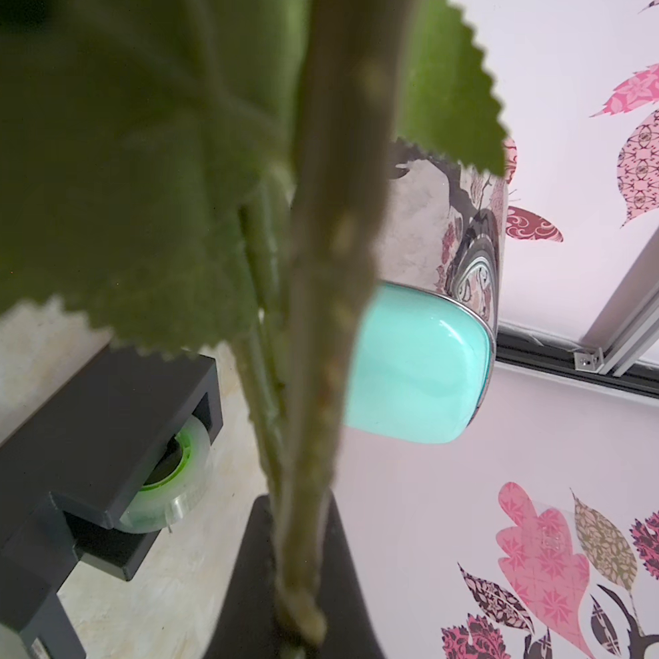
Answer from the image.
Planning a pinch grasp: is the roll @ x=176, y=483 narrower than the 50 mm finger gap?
Yes
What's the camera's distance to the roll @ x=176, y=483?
18.0 cm
